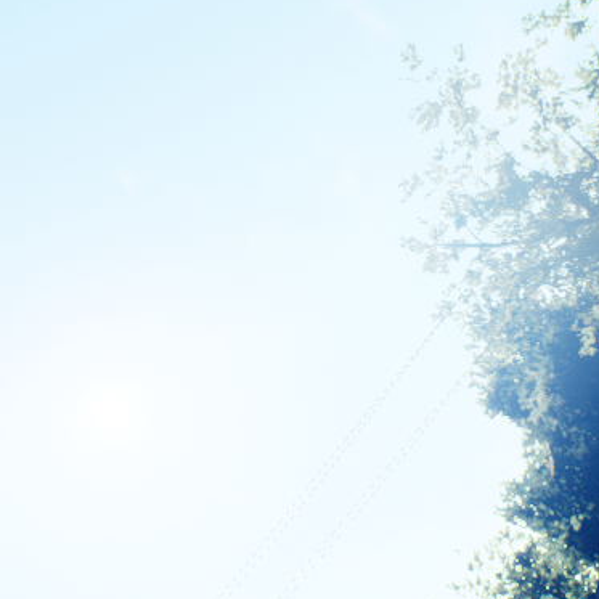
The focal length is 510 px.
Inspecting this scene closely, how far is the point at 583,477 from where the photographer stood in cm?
3634

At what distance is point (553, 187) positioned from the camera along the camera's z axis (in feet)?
58.3

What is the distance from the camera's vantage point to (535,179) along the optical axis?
58.4ft

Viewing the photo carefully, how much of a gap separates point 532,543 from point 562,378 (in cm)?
3643

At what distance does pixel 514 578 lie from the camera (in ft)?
197

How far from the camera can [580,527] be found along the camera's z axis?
4088 centimetres

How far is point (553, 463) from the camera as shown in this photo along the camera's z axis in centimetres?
3685

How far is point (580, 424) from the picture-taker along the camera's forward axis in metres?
36.8

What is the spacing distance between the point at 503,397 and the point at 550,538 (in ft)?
40.1

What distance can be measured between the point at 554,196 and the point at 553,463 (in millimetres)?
25912

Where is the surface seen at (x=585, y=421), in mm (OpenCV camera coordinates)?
(21214, 8841, 36750)

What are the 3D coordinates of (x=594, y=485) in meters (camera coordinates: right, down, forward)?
(21.96, 13.57, 37.02)

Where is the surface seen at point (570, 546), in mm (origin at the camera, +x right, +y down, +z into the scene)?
(24191, 21596, 44764)

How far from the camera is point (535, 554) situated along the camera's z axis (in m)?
60.4

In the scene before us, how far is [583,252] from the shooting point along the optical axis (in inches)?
681
